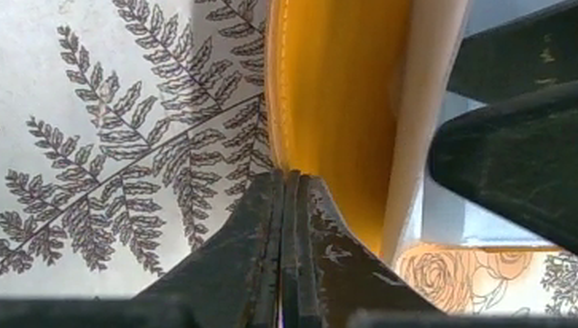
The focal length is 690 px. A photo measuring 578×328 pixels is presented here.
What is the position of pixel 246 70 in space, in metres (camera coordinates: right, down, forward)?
(-0.011, -0.024, 0.176)

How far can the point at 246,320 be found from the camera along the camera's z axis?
0.240 ft

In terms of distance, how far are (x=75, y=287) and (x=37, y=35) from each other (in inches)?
2.19

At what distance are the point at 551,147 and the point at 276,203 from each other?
5.0 cm

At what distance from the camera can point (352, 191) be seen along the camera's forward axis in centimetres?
16.5

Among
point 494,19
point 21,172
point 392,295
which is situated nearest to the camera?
point 392,295

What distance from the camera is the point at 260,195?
12.6 cm

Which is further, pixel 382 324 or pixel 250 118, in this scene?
pixel 250 118

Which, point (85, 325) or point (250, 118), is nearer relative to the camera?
point (85, 325)

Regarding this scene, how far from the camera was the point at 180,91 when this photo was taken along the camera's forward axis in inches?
6.53

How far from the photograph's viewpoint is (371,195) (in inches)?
6.69

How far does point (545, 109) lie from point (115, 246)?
0.098 metres

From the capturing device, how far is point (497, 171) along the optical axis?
0.126 metres

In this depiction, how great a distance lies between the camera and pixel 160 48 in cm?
16.2

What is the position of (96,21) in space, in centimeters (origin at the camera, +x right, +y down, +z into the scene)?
(-4.3, -3.2, 15.2)

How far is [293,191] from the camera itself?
0.129 meters

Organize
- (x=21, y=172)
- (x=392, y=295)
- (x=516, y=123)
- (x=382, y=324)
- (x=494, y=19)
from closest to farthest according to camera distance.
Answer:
(x=382, y=324) < (x=392, y=295) < (x=516, y=123) < (x=21, y=172) < (x=494, y=19)

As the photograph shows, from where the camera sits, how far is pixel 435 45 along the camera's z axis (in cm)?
15.4

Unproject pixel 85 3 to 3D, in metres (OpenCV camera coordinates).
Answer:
(-0.045, -0.036, 0.150)

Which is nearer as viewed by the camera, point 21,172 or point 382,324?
point 382,324

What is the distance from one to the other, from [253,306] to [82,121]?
0.088 meters

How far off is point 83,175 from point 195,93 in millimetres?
34
